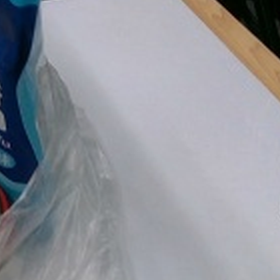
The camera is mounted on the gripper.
Q1. Range to the point at (110, 11)? Roughly is fine.
A1. About 512 millimetres

Q2. Is the point at (25, 275) farther from the camera than the point at (11, 98)? Write 1 for yes and 0 for no.
A2. 1

Q3. Estimate the distance that separates the point at (25, 275) and the point at (253, 275). Roughly is fine.
A3. About 168 millimetres

Q4. What's the spatial distance between the point at (110, 11) and the point at (185, 112)? Roughly is fine.
A4. About 178 millimetres

Q5. whether the point at (120, 218) is farther from the viewer than the point at (185, 112)
Write 1 for yes and 0 for no.
A5. 0

